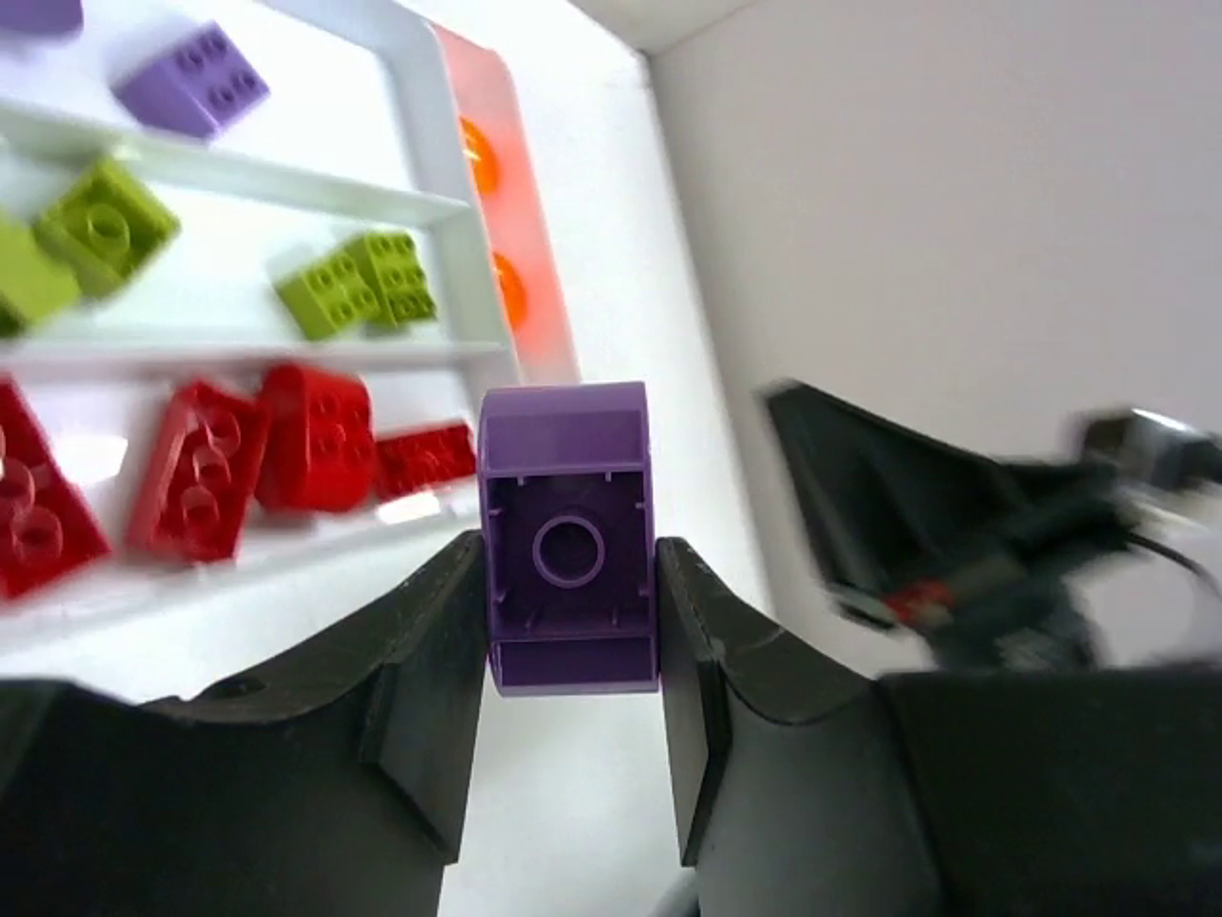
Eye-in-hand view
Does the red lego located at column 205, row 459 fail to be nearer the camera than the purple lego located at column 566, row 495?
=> Yes
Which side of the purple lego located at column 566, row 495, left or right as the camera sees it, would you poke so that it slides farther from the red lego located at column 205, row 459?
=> Left
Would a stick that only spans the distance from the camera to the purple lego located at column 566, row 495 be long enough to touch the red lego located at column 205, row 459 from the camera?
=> No
